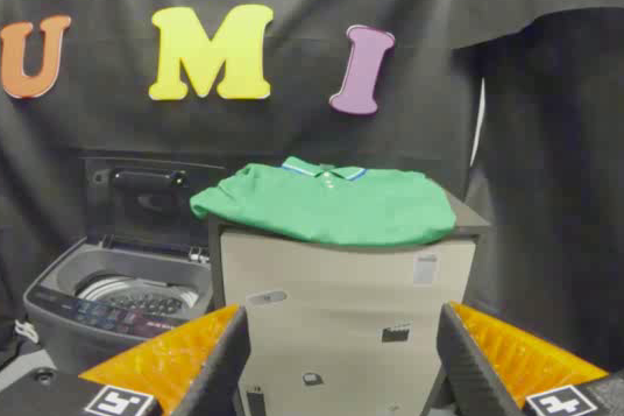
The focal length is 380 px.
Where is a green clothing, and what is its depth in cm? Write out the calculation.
Position in the image: (356, 208)
Endpoints: (209, 188), (454, 217)
Size in pixels = √((454 - 209)² + (217 - 188)²) = 247 px
Physical size ≈ 34.6 cm
Distance = focal length · physical size / size in pixels = 380 · 34.6 / 247 = 53.2 cm
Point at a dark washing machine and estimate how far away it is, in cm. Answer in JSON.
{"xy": [123, 286], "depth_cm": 68.3}
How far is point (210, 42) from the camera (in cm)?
96.2
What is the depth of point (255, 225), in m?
0.46
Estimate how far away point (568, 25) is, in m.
0.63
